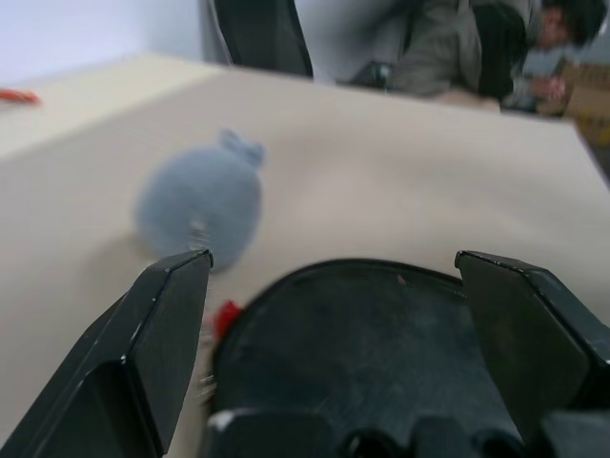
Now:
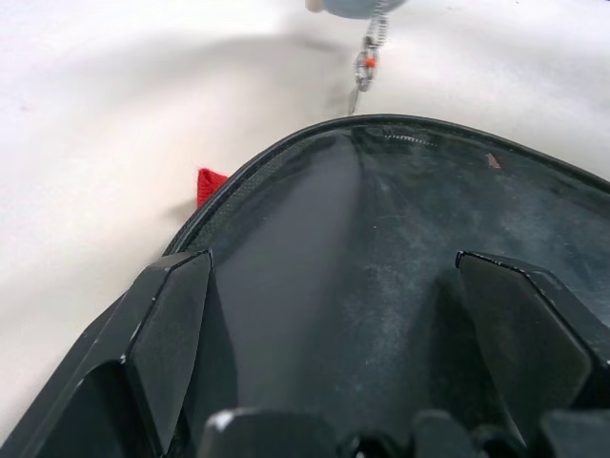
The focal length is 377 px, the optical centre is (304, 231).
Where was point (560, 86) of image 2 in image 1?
[437, 193]
